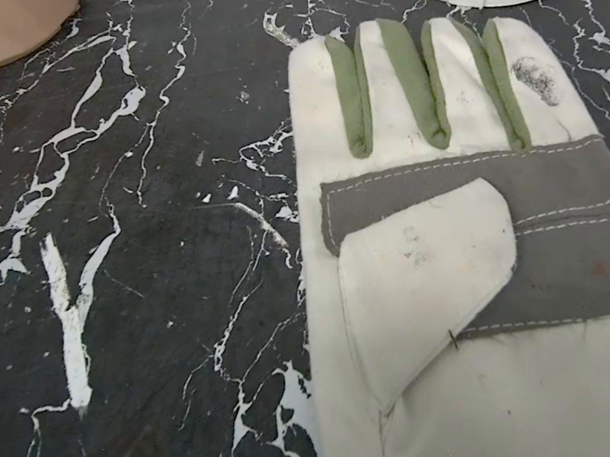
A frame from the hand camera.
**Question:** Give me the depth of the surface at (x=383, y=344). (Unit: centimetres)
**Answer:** 17.8 centimetres

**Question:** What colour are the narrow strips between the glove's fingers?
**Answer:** The strips between the glove's fingers are green.

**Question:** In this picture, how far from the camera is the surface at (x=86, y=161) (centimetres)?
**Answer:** 27.0 centimetres

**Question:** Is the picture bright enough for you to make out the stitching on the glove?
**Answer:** Yes, the lighting is bright enough to see the stitching clearly.

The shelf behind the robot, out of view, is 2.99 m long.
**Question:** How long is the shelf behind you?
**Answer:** 2.99 m long

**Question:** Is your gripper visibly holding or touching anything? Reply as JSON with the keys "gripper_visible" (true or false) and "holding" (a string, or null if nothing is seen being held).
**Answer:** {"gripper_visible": false, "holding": null}

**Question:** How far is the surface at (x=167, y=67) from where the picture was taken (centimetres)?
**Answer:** 30.0 centimetres

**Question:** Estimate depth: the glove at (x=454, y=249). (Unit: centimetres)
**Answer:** 18.7 centimetres

